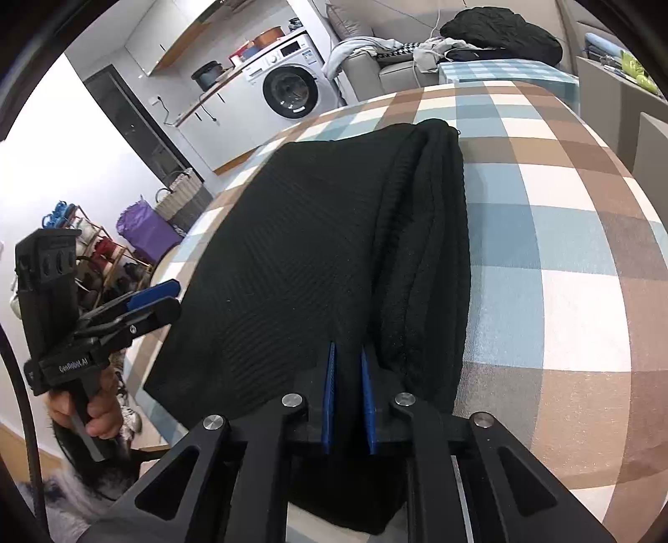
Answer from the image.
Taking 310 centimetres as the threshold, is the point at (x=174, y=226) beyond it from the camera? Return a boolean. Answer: False
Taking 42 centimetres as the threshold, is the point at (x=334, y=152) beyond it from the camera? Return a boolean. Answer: False
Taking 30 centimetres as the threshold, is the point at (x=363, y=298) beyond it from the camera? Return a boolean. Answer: False
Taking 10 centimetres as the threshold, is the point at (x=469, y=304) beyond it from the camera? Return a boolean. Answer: True
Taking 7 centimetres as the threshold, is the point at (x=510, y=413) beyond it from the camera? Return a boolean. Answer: True
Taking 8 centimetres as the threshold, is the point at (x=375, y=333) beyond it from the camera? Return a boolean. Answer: True
